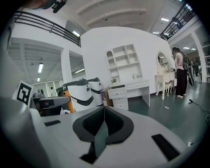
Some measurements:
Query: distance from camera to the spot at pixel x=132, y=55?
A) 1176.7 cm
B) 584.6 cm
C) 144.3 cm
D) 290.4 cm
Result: C) 144.3 cm
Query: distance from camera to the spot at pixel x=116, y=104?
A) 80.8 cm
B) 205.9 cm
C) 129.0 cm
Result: C) 129.0 cm
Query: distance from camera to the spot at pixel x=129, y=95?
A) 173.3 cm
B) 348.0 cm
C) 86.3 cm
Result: A) 173.3 cm
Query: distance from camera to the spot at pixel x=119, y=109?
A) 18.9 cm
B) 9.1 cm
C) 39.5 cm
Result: B) 9.1 cm
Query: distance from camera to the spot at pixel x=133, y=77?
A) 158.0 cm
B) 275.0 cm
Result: A) 158.0 cm
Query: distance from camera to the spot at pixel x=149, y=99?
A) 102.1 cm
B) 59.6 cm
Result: A) 102.1 cm
